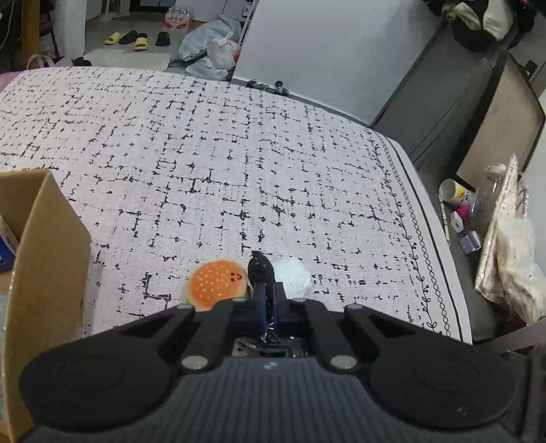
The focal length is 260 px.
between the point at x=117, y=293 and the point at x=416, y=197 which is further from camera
point at x=416, y=197
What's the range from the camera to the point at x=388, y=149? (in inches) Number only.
18.8
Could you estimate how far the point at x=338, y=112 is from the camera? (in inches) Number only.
55.9
